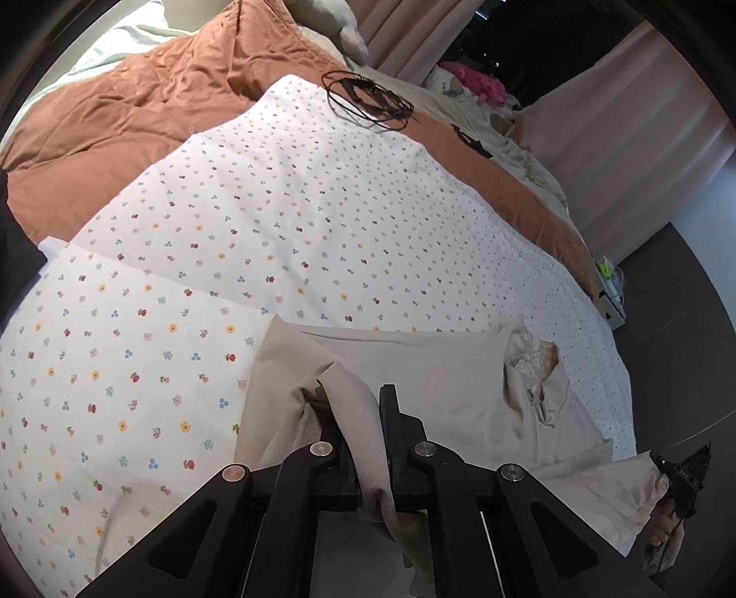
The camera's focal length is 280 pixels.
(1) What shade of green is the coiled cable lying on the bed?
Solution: It's black, not green.
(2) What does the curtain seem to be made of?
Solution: Fabric
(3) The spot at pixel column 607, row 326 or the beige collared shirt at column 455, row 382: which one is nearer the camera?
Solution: The beige collared shirt at column 455, row 382.
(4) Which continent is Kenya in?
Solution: Kenya is in Africa.
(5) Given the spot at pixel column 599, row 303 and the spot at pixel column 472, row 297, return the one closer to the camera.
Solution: The spot at pixel column 472, row 297.
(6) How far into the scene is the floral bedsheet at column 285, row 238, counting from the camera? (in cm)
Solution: 28.6 cm.
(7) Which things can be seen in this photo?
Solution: Bed, patterned sheet, garment, cable, blanket, curtains, gripper
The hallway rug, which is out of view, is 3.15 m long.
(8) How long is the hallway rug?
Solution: 3.15 m
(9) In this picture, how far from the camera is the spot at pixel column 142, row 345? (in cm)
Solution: 16.0 cm.
